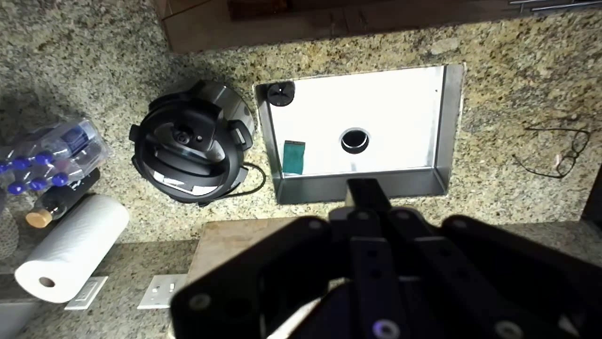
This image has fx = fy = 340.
I'd like to know which is nearer the camera: the point at (x=413, y=146) or the sink near (x=454, y=126).
A. the point at (x=413, y=146)
B. the sink near (x=454, y=126)

B

I'd like to know which is nearer the camera: the point at (x=441, y=101) or the point at (x=343, y=238).
A. the point at (x=343, y=238)
B. the point at (x=441, y=101)

A

I'd like to know which is nearer the camera: the point at (x=317, y=178) or the point at (x=38, y=190).
A. the point at (x=317, y=178)
B. the point at (x=38, y=190)

B

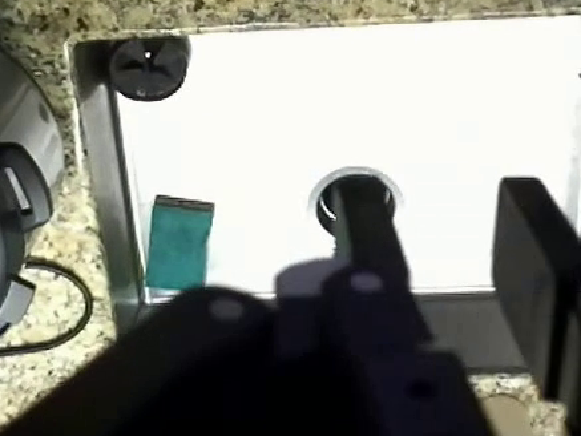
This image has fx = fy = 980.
I'd like to know which is nearer the camera: the point at (x=555, y=327) or the point at (x=140, y=150).
A. the point at (x=140, y=150)
B. the point at (x=555, y=327)

B

I'd like to know which is nearer the camera: the point at (x=81, y=67) or the bright sink near (x=372, y=101).
A. the point at (x=81, y=67)
B. the bright sink near (x=372, y=101)

A

